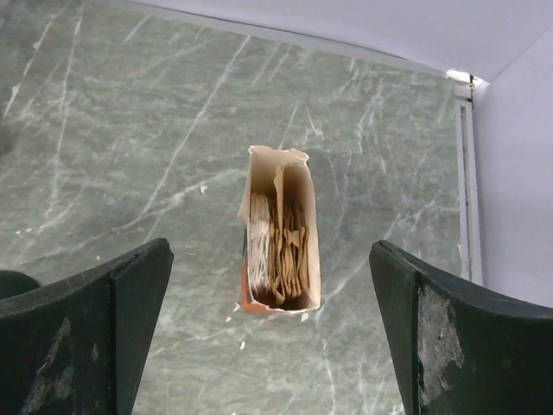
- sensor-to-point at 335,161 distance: 45.7 centimetres.
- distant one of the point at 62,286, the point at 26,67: The point at 26,67.
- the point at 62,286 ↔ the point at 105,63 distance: 46.3 centimetres.
